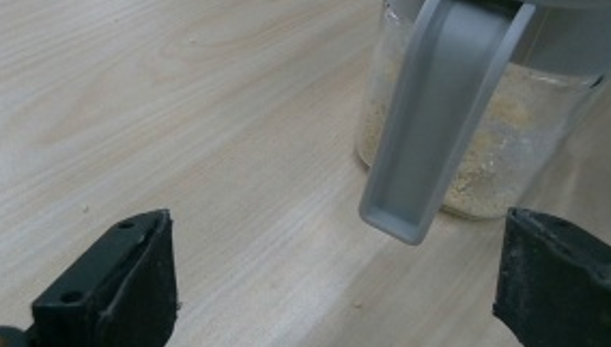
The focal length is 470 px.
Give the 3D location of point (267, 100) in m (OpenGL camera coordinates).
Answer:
(-0.018, 0.034, -0.220)

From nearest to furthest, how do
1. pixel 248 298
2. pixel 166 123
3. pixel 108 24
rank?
pixel 248 298
pixel 166 123
pixel 108 24

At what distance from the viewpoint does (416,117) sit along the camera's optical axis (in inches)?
4.80

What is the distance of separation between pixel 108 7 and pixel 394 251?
0.21 m

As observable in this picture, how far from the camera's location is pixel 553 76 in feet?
0.43

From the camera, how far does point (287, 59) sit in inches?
9.61

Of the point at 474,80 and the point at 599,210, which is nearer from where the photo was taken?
the point at 474,80

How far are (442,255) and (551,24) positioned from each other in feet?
0.28

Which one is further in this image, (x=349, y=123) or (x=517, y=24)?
(x=349, y=123)

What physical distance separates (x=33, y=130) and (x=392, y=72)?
0.487ft

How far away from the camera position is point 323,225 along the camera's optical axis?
0.17 m

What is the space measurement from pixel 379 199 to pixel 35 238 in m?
0.12

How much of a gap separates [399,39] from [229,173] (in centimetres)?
8.3

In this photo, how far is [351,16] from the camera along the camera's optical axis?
279mm

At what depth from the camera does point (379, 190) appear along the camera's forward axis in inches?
5.42

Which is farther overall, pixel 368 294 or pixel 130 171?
pixel 130 171

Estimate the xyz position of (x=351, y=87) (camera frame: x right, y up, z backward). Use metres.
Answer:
(0.023, 0.042, -0.232)

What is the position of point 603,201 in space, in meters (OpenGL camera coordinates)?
(0.123, -0.012, -0.193)

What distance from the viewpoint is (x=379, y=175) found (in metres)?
0.13

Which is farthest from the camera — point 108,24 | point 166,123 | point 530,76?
point 108,24

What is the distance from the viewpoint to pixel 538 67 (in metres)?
0.13

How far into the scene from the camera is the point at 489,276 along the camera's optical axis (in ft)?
0.54
